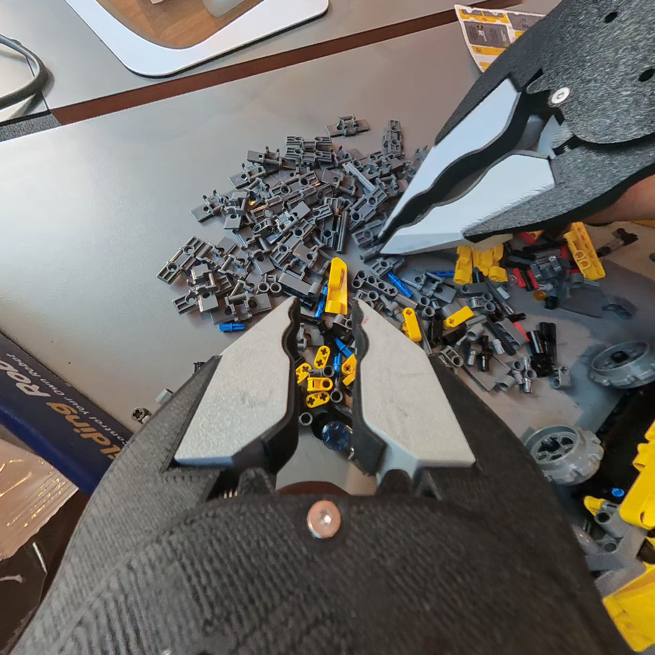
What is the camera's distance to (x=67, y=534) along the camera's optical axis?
98mm

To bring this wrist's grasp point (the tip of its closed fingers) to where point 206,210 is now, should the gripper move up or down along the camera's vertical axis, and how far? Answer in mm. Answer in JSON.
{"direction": "up", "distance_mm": 72}

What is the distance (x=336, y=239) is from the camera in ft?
0.676

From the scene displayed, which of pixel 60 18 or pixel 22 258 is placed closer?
pixel 22 258

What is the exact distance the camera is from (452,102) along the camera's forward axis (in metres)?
0.269

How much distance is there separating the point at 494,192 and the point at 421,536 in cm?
14.9

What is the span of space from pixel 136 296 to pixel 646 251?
402 millimetres

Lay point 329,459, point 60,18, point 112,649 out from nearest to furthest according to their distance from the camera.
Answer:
point 112,649 → point 329,459 → point 60,18

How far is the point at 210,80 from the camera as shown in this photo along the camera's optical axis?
0.815 feet

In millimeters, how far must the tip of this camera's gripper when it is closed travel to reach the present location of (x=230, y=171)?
150

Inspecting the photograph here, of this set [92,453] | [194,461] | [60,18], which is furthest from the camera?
[60,18]

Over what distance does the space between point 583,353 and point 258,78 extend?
356 millimetres

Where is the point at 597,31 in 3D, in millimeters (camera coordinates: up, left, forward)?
(114, -104, 106)

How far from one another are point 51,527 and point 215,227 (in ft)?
0.589

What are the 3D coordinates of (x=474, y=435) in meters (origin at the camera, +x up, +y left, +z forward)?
(-0.027, -0.037, 0.069)

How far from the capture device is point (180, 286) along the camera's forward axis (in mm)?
187

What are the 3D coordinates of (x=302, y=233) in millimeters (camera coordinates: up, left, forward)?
(67, 18, 195)

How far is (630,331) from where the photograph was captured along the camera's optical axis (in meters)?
0.208

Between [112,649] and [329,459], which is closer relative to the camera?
[112,649]

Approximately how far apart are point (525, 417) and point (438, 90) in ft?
1.015

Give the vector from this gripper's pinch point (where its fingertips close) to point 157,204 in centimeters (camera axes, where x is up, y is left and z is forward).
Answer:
(7.6, 12.6, 5.2)

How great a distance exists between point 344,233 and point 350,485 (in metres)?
0.165

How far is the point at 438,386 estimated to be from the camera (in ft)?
0.271

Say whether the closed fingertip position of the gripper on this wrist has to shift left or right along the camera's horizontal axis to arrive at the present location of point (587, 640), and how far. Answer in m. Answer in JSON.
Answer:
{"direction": "right", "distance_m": 0.037}

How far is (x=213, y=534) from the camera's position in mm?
48

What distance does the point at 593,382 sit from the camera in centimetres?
19.2

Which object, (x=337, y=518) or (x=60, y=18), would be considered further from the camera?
(x=60, y=18)
